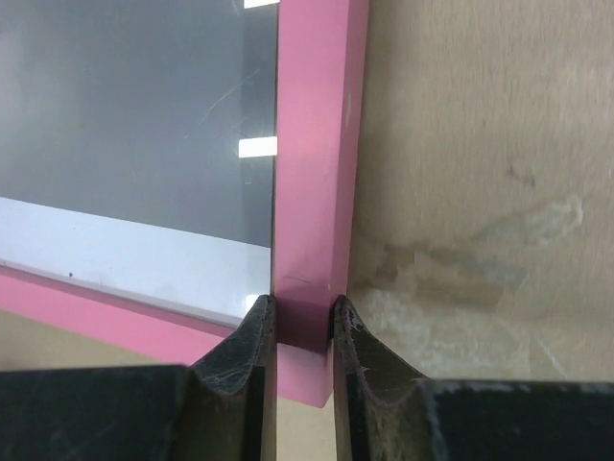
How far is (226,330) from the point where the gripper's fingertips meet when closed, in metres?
0.034

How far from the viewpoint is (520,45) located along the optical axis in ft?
0.385

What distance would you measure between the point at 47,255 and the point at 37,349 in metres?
0.101

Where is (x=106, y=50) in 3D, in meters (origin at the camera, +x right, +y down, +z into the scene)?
(-0.074, -0.067, 0.155)

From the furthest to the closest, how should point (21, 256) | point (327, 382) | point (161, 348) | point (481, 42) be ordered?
point (21, 256), point (161, 348), point (327, 382), point (481, 42)

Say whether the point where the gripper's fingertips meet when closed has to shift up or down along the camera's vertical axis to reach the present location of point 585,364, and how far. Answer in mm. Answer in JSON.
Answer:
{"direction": "down", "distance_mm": 18}

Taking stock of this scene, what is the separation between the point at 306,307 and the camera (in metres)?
0.135

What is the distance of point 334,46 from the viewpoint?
4.42 inches

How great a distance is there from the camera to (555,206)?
0.128 metres

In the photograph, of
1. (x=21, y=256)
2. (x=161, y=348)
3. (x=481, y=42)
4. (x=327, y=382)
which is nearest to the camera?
(x=481, y=42)

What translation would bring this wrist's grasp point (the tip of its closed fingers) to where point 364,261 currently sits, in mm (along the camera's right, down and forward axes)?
(21, -16, 9)

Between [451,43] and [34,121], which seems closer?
[451,43]

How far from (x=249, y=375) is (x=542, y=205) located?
0.105 m

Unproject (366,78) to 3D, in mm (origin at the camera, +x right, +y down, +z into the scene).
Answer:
(19, -49, 136)

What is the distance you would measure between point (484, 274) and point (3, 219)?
0.698 feet

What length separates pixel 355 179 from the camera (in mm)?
138

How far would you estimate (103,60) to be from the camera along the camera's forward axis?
0.515 ft

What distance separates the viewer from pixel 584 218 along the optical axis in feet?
0.412

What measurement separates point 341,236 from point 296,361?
46 millimetres

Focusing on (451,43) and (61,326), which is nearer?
(451,43)

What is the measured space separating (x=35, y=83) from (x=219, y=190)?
0.094 meters

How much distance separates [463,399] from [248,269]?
0.410ft

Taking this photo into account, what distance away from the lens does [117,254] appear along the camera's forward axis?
17.4 cm

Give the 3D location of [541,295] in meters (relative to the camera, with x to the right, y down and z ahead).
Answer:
(0.079, 0.022, 0.138)

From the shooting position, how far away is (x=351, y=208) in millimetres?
138

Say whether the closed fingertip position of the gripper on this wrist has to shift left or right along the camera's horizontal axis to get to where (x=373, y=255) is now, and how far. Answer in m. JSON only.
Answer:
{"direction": "right", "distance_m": 0.024}

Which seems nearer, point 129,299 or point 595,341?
point 595,341
